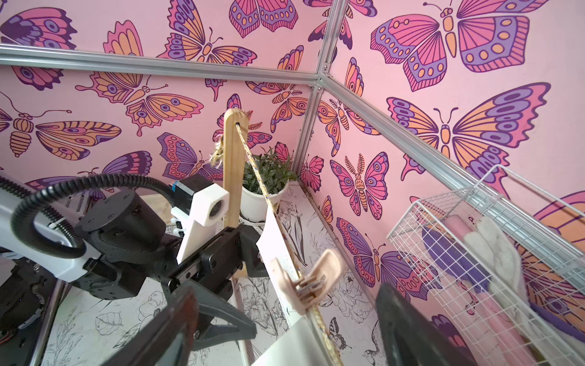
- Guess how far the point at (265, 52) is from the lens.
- Close to 59.0cm.
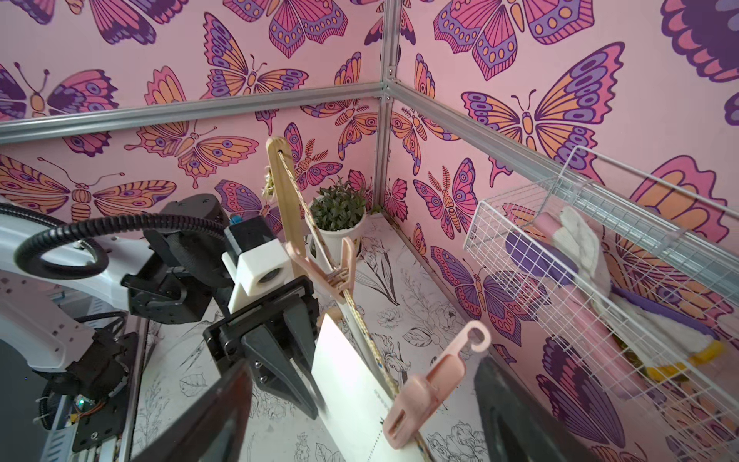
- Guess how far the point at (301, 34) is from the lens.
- Close to 59.5cm.
